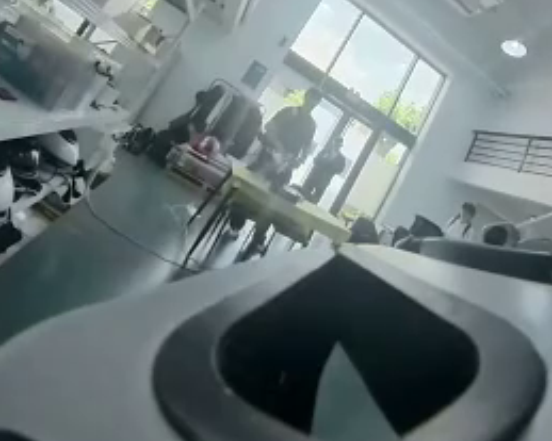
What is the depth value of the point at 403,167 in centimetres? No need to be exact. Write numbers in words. five hundred seventy-three centimetres
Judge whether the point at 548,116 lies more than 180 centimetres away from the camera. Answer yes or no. yes
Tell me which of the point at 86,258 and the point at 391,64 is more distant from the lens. the point at 391,64
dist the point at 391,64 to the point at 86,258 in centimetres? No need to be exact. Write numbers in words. five hundred fifty-two centimetres
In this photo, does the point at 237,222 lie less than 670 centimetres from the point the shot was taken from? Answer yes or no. yes
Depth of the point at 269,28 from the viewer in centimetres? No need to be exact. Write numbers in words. four hundred sixty-one centimetres
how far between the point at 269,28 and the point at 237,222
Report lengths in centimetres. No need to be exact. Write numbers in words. three hundred forty-three centimetres
